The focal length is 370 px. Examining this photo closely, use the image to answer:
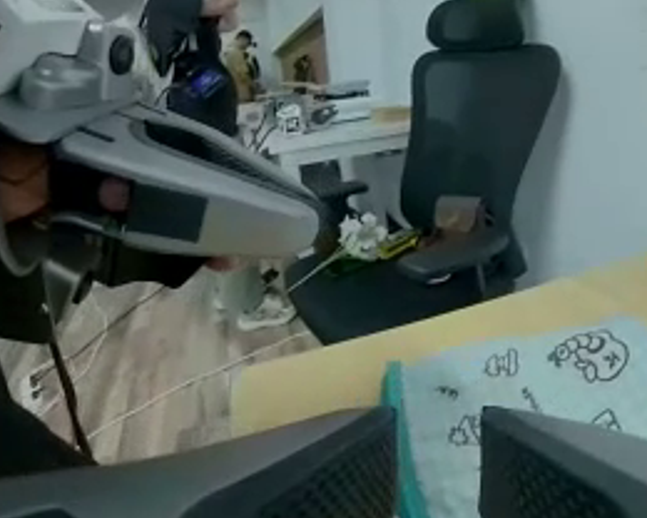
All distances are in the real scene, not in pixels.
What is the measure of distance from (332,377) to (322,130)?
3.736 feet

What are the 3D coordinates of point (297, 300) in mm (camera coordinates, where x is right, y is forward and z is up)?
(-70, 1018, -108)

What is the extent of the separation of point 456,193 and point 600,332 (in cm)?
82.2

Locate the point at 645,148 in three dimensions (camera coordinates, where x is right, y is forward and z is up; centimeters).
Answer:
(61.2, 52.7, 21.2)

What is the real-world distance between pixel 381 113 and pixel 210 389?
1.205 metres

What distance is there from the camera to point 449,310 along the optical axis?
0.809m

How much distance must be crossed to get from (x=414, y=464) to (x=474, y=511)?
0.044m

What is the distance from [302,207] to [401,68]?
5.538 ft

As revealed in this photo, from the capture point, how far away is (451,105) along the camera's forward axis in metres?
0.953

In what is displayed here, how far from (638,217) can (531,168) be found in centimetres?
36.4

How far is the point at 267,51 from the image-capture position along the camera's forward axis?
488.9 cm

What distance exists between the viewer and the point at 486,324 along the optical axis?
0.316m

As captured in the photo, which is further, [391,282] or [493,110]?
[391,282]

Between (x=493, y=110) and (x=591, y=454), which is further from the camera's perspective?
(x=493, y=110)

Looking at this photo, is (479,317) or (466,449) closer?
(466,449)

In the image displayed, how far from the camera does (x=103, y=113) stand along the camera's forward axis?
0.153 meters

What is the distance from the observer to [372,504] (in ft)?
0.324

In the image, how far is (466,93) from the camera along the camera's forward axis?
90.0 cm

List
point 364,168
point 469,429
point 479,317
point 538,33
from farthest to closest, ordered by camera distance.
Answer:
point 364,168, point 538,33, point 479,317, point 469,429

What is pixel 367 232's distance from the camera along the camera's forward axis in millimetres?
1059

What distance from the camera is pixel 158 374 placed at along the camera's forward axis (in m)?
1.519

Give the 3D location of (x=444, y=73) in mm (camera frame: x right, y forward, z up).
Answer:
(330, 972, 544)

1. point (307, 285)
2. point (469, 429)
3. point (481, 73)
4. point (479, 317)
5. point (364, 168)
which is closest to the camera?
point (469, 429)
